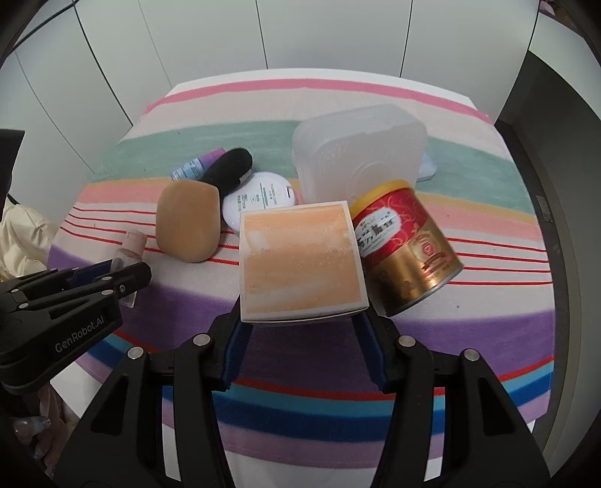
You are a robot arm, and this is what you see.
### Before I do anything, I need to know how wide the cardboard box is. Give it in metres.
0.050m

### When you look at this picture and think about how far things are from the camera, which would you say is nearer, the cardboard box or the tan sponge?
the cardboard box

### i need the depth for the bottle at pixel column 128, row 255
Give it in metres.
0.146m

